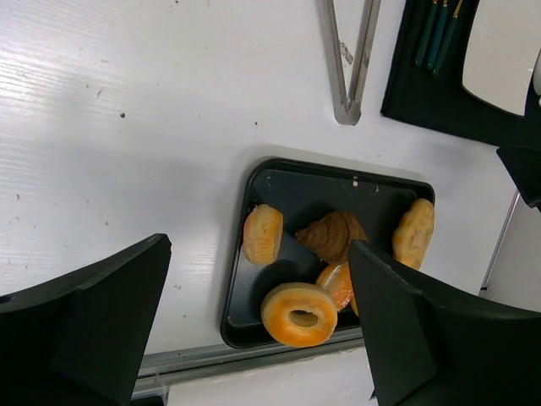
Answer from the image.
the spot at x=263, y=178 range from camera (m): 0.38
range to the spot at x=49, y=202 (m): 0.28
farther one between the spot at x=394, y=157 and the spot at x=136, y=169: spot at x=394, y=157
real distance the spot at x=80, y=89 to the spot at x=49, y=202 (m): 0.10
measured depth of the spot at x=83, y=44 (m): 0.27
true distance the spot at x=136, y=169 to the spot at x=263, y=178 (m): 0.14
